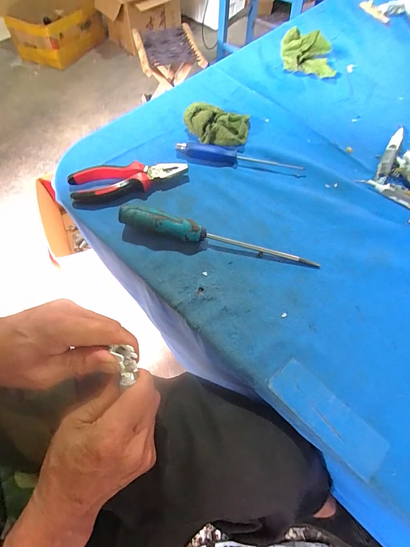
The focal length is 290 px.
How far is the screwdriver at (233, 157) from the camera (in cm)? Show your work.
Edges: (175, 147), (303, 170)
True size across the line of sight ≈ 19.3 cm
Size in pixels = √((303 - 175)² + (170 - 147)²) = 130 px
Depth = focal length × true size / size in pixels = 290 × 19.3 / 130 = 43.1 cm
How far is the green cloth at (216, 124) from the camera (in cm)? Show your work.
Edges: (183, 116), (247, 135)
True size across the line of sight ≈ 10.5 cm
Size in pixels = √((247 - 183)² + (135 - 116)²) = 67 px
Depth = focal length × true size / size in pixels = 290 × 10.5 / 67 = 45.4 cm
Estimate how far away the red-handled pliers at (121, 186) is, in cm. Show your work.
Edges: (70, 184), (188, 165)
True size across the line of sight ≈ 16.6 cm
Size in pixels = √((188 - 70)² + (184 - 165)²) = 120 px
Depth = focal length × true size / size in pixels = 290 × 16.6 / 120 = 40.1 cm
